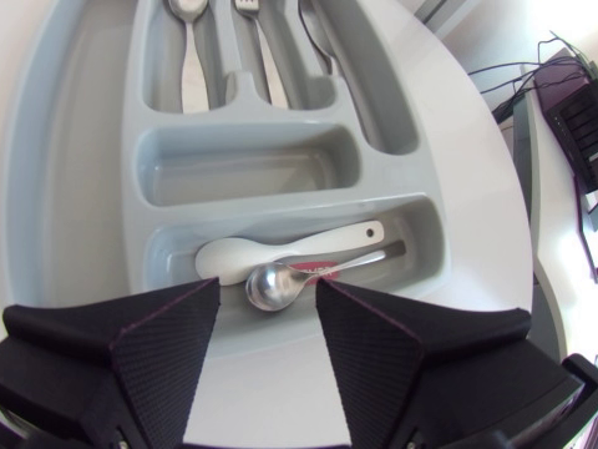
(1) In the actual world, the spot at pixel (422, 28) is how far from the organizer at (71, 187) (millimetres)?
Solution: 512 mm
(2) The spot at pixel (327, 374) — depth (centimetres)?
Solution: 17 cm
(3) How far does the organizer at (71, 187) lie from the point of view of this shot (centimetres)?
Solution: 14 cm
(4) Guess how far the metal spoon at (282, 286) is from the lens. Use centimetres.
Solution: 16 cm
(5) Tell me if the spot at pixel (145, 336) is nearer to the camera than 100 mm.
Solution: Yes
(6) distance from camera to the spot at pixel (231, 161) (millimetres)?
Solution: 167 mm
